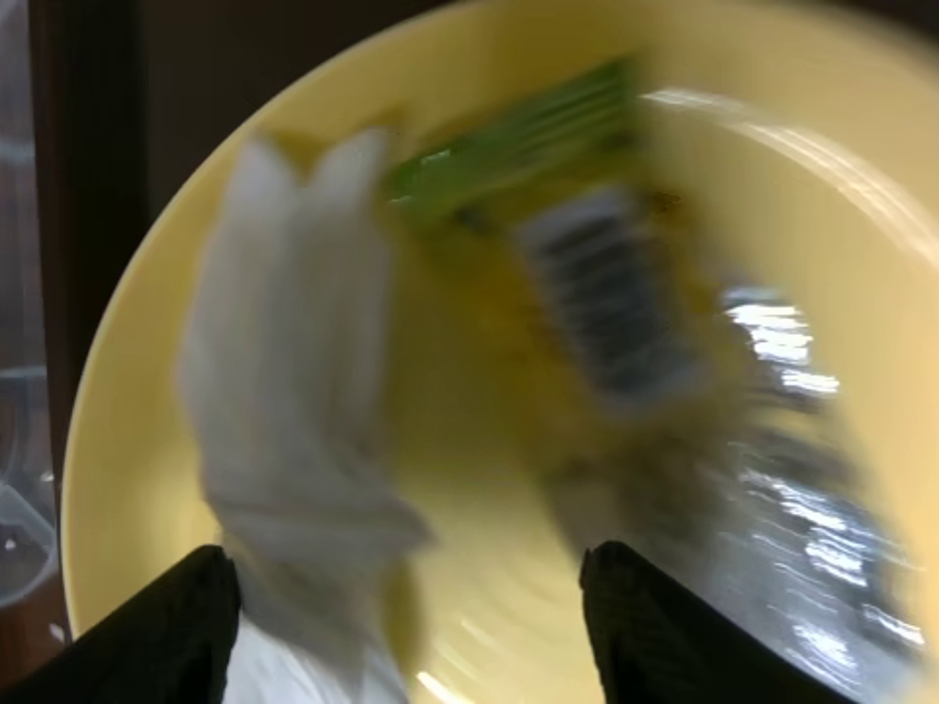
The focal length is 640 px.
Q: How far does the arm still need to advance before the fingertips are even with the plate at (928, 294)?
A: Approximately 30 mm.
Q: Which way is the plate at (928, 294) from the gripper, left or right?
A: Right, as far as I can tell.
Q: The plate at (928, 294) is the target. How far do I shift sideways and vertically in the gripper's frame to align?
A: Move 90 mm right and 34 mm up.
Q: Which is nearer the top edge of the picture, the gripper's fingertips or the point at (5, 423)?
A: The point at (5, 423) is nearer the top of the picture than the gripper's fingertips.
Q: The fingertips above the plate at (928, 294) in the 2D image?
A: No.
